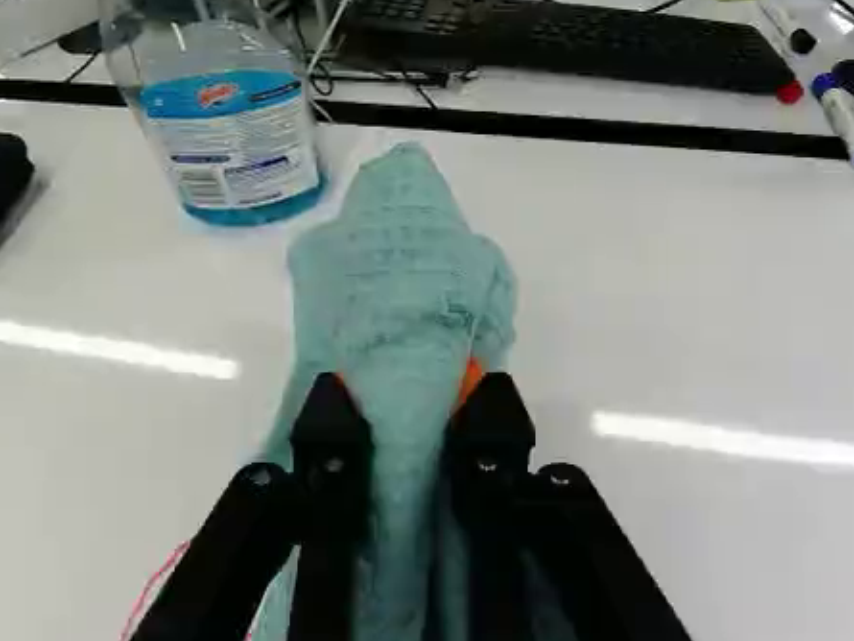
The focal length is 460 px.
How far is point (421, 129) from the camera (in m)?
0.438
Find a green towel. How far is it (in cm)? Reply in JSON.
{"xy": [403, 294], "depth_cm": 15.3}
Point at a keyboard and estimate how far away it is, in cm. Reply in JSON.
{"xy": [413, 25], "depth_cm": 45.5}
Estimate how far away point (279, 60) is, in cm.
27.2
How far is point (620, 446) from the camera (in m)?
0.254
